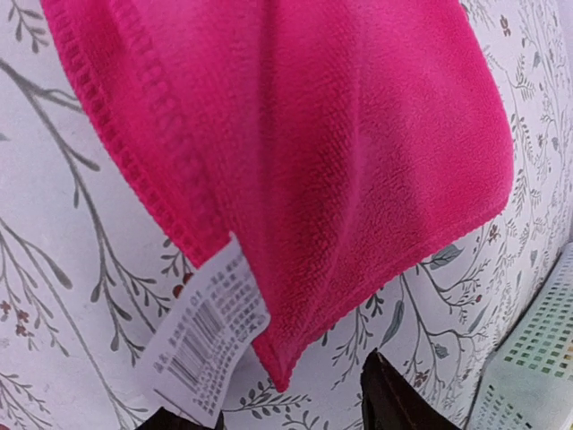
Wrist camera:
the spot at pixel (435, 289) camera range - 14.6 centimetres
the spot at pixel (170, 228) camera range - 7.6 centimetres
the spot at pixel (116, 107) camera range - 6.3 centimetres
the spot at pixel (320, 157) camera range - 8.5 centimetres
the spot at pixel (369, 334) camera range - 12.7 centimetres
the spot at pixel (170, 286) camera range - 8.2 centimetres
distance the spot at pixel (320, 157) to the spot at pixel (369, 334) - 8.7 centimetres
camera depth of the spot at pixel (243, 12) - 6.9 centimetres
